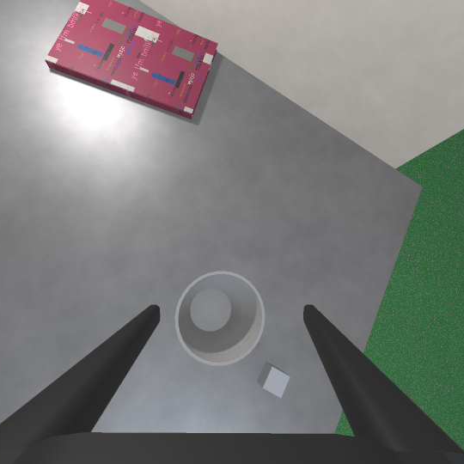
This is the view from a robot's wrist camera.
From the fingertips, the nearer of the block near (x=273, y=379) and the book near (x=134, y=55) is the block.
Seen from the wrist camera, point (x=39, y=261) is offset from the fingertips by 252 mm to the left.
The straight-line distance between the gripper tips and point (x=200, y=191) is 274 mm.
